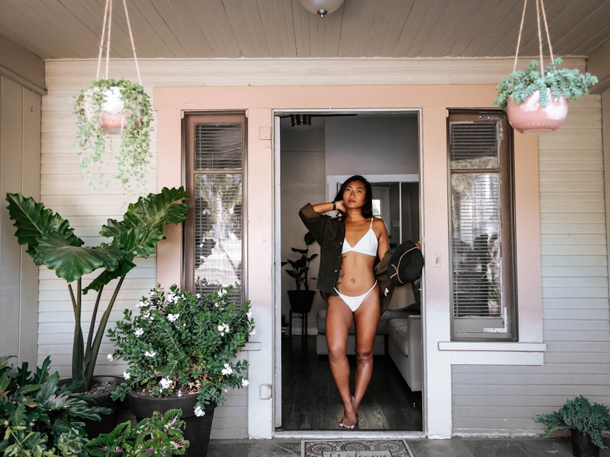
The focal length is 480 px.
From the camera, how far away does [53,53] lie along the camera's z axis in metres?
3.51

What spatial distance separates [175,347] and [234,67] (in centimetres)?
204

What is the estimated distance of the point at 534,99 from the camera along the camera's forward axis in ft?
6.51

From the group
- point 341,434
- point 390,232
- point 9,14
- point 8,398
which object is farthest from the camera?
point 390,232

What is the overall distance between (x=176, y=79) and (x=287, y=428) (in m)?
2.73

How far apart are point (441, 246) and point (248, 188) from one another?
147cm

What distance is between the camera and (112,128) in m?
2.32

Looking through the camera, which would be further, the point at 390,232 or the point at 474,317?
the point at 390,232

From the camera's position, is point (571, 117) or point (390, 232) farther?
point (390, 232)

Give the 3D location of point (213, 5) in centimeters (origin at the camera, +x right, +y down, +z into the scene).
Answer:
(-54, -131, 284)

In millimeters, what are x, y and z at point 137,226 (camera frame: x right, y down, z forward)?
(-1100, -13, 3214)

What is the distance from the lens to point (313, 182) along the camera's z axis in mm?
7530

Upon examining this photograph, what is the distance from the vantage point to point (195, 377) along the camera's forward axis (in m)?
2.98

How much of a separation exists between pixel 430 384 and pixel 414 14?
249 cm

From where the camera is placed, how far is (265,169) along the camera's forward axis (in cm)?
354

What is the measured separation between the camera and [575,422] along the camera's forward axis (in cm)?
310

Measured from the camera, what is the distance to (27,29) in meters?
3.13

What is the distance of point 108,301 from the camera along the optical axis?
3588mm

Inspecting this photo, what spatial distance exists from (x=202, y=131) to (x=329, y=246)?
1.34 metres

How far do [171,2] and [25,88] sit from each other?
1.36m

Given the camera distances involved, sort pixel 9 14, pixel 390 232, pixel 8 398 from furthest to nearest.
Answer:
pixel 390 232 → pixel 9 14 → pixel 8 398

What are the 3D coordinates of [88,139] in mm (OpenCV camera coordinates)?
(-1093, -450, 2472)
